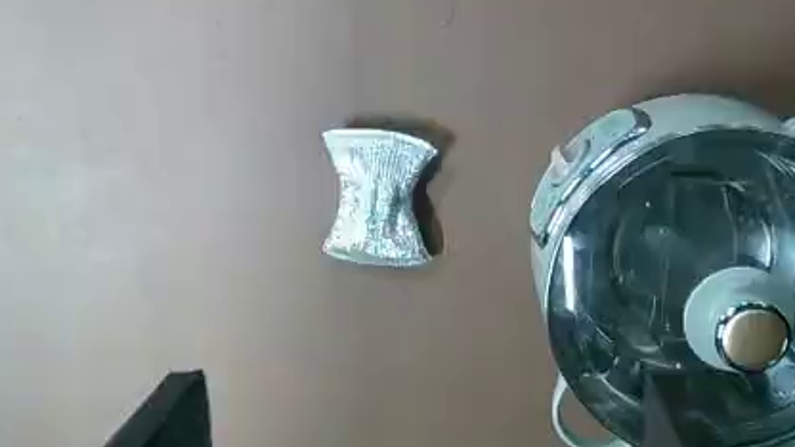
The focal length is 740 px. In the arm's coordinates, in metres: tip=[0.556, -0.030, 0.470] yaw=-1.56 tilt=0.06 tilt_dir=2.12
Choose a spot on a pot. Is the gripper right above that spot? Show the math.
Pot: at (721, 298)
Going straight down, the gripper lands at: (493, 105)
Error right in the picture: about 0.142 m
Error up in the picture: about -0.097 m
Picture right, in the arm's axes = (cos(yaw), sin(yaw)) = (cos(-1.56), sin(-1.56)) = (0.011, -1.000)
Picture up, in the arm's axes = (-sin(yaw), cos(yaw)) = (1.000, 0.011)
Move = error right * picture right + error up * picture up = 0.142 * (0.011, -1.000) + (-0.097) * (1.000, 0.011) = (-0.095, -0.143) m
Goal = tip + move = (0.556, -0.030) + (-0.095, -0.143) = (0.461, -0.173) m
Length of the move = sqrt((-0.095)^2 + (-0.143)^2) = 0.172 m
Lined up (within 0.02 m)? 0.172 >= 0.02, so no
